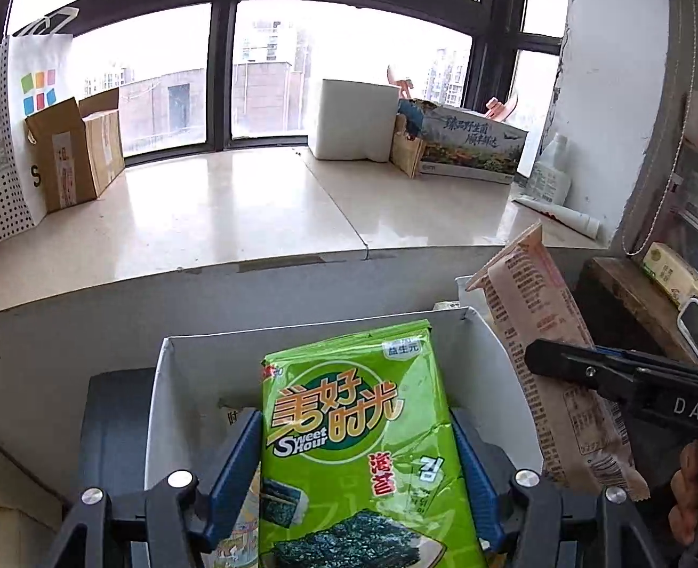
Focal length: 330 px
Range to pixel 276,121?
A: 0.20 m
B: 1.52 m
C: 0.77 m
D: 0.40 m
C
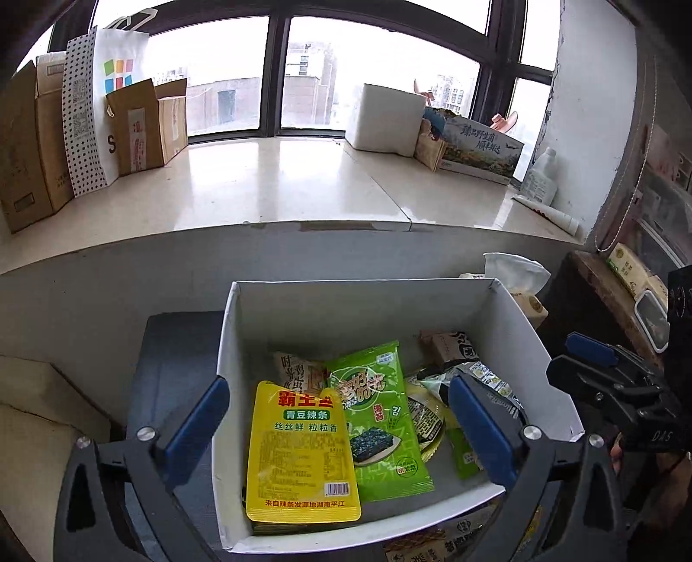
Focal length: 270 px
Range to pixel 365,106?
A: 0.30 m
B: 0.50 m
B
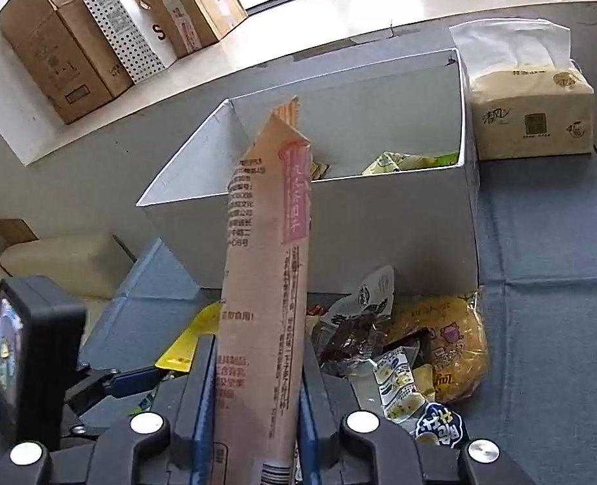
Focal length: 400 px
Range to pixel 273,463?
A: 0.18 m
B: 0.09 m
B
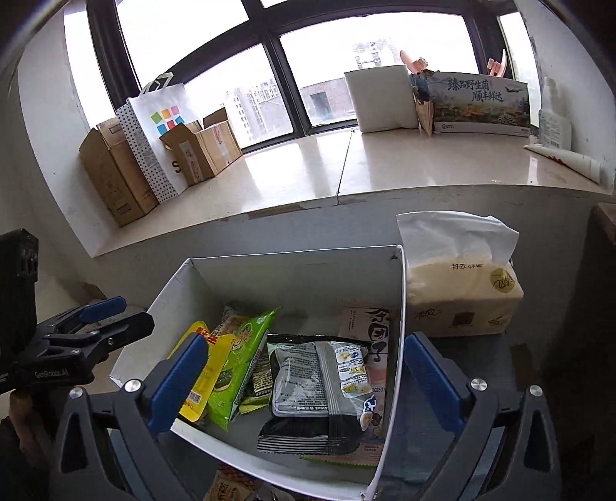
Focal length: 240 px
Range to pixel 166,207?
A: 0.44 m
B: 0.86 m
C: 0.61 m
C
